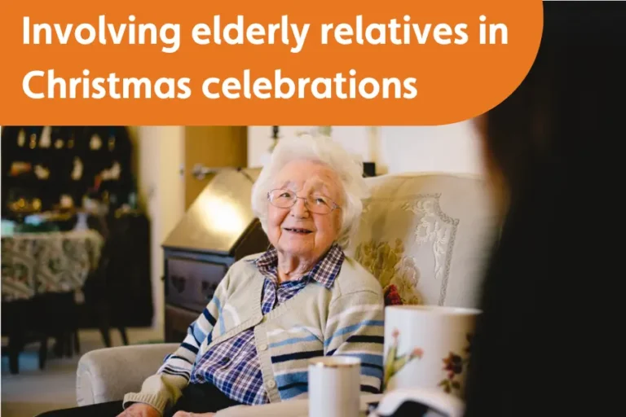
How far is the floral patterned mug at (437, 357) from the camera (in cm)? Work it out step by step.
Endpoints: (383, 351), (470, 351)
Real size ~ 11.3 cm
Size in the image = 470 - 383 = 87 px
Focal length ~ 720 px
Distance = focal length * real size / size in the image = 720 * 11.3 / 87 = 93.5 cm
